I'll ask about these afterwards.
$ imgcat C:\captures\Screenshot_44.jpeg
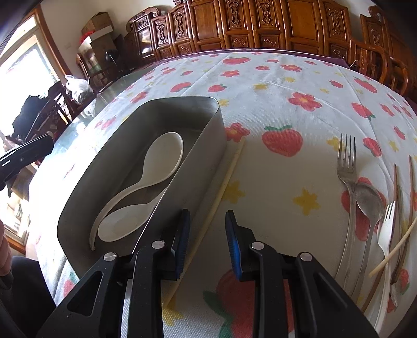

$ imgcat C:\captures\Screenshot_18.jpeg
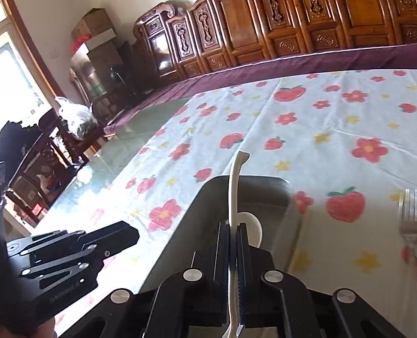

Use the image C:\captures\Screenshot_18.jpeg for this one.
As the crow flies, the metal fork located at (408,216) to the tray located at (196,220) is 258 millimetres.
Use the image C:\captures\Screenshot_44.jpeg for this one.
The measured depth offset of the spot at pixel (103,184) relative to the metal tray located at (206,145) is 31 millimetres.
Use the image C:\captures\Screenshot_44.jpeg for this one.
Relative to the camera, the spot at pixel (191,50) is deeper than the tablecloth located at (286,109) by 825 millimetres.
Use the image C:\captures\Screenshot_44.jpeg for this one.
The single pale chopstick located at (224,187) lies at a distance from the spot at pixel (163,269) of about 103 millimetres.
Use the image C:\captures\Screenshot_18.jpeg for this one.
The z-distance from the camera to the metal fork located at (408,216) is 179 millimetres.
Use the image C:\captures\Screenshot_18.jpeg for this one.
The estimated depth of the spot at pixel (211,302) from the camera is 70 millimetres.
